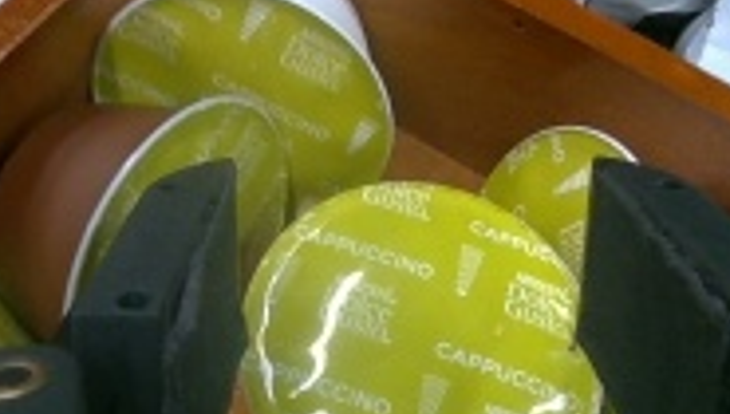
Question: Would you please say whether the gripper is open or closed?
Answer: The gripper is open, with its two dark jaws apart.

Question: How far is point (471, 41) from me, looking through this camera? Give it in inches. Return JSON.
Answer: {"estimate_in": 6.1}

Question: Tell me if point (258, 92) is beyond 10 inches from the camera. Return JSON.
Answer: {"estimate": false}

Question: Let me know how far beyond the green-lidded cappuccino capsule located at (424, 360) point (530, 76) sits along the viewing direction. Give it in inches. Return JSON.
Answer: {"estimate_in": 1.2}

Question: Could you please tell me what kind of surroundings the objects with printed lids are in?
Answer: A brown wooden box or drawer

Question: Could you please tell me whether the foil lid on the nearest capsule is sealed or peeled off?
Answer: Sealed

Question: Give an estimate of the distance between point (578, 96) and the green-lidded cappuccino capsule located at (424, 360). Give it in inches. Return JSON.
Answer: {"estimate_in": 2.3}

